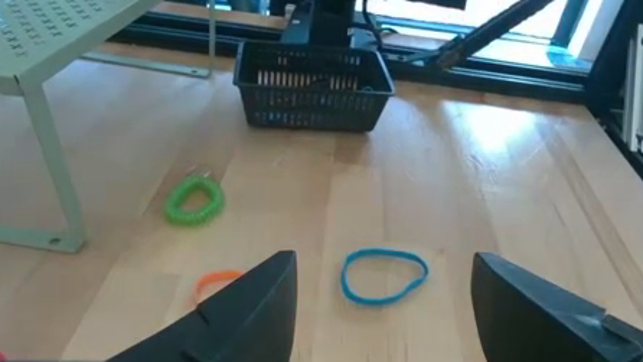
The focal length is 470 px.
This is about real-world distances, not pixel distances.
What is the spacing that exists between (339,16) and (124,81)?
0.850 ft

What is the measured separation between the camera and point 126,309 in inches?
11.52

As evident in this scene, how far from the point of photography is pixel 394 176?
0.436 m

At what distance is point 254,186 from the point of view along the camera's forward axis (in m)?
0.403

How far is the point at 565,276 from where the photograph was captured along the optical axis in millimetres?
352

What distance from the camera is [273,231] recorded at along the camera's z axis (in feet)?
1.185

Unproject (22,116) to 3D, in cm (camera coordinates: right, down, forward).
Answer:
(-28.4, -6.2, 45.3)

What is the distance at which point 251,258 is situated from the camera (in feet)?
1.106

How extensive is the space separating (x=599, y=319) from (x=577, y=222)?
1.267ft

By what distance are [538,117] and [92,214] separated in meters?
0.499

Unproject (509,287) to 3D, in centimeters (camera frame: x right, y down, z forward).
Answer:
(3.5, 2.0, 8.4)

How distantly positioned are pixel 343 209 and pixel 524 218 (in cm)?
16.2

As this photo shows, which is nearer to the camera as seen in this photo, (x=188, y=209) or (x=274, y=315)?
(x=274, y=315)

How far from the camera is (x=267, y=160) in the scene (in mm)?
435

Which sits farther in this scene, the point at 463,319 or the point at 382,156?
the point at 382,156

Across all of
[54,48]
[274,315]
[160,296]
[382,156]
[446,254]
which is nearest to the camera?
[274,315]

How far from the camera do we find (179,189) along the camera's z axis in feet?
1.249
